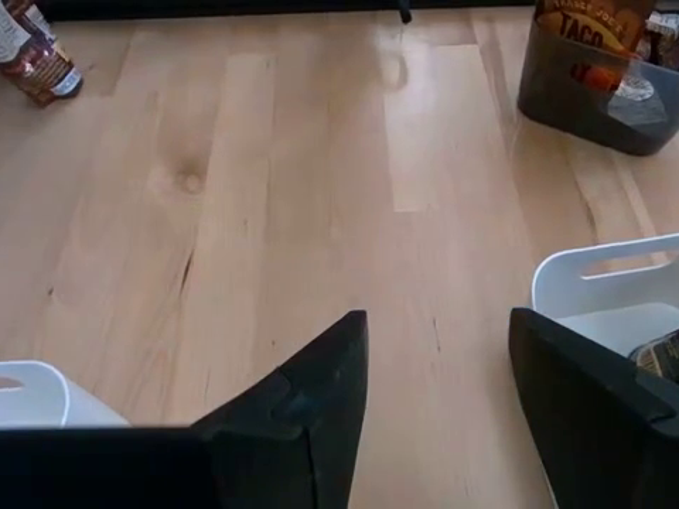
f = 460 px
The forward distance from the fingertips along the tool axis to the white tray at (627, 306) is 16.8 centimetres.
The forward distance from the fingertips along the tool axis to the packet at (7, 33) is 30.1 centimetres.
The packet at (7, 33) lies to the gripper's left.
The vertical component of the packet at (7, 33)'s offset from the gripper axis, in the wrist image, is 9.3 centimetres up.
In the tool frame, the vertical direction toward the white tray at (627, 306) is down.
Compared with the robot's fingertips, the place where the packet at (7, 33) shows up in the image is higher.
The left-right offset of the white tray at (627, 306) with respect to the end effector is 13.9 centimetres right.
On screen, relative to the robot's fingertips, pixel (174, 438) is lower.
